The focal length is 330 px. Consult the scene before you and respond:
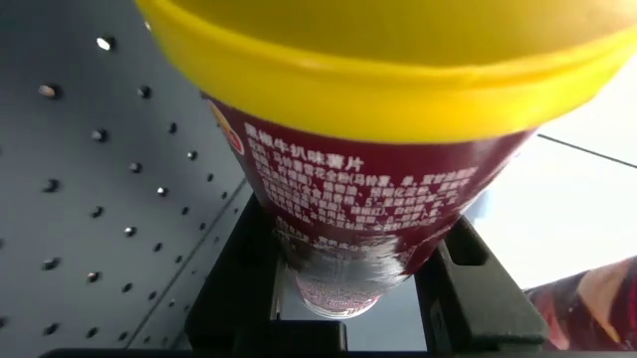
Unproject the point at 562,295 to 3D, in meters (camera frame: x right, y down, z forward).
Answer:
(0.145, 0.066, 0.191)

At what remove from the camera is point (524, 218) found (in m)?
0.264

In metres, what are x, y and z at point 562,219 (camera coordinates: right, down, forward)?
(0.198, 0.029, 0.262)

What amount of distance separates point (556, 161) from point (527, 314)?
0.284m

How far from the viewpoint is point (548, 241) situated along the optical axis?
25.2 cm

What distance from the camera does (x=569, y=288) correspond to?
19.0cm

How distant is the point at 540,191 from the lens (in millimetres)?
275

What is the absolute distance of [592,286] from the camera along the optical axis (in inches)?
6.87

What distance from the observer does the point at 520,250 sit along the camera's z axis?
250 millimetres

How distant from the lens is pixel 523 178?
0.283m

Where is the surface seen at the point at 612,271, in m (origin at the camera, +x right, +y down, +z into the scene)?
(0.154, 0.046, 0.168)

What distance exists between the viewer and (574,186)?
0.276 meters

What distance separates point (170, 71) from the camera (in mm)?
146
